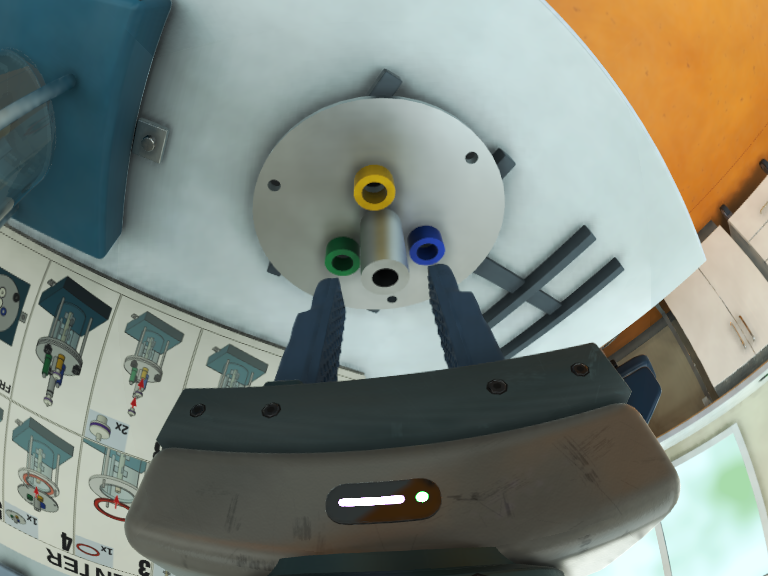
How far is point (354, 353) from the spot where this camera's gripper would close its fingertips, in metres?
0.172

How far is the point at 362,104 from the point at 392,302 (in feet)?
0.463

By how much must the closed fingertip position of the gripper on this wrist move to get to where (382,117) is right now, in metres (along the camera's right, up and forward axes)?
(-0.001, 0.082, -0.015)

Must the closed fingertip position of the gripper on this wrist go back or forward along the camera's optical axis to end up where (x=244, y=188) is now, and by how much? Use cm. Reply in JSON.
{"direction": "forward", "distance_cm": 2.5}

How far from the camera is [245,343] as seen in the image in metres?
0.284

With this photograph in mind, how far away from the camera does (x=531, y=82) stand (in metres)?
0.150

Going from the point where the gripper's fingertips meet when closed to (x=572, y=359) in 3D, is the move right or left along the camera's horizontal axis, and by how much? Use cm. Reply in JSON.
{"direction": "right", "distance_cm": 4.4}

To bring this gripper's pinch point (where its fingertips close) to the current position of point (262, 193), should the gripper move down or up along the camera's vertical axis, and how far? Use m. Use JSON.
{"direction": "up", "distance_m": 0.053}

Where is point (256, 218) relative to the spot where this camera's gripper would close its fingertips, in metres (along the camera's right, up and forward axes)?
(-0.075, 0.041, 0.021)

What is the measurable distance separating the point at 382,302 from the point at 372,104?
139mm

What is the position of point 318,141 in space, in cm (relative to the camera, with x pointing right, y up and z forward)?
(-3.2, 7.3, 15.6)

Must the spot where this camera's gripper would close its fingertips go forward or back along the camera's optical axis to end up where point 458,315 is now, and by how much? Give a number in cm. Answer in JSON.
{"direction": "back", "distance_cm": 4.7}

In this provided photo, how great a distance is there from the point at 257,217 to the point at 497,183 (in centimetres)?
13.9

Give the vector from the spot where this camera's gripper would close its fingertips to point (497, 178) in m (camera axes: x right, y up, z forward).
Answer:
(0.063, 0.062, 0.012)

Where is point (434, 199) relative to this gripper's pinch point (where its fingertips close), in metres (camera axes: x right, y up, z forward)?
(0.028, 0.050, 0.021)

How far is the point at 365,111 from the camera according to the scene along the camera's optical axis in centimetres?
14.6

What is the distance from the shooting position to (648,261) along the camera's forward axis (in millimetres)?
255

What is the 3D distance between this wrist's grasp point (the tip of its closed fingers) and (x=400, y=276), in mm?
10

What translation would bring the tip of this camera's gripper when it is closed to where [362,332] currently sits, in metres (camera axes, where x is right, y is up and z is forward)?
(-0.020, -0.039, 0.134)

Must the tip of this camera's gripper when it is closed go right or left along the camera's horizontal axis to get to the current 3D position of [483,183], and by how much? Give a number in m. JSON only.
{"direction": "right", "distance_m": 0.055}
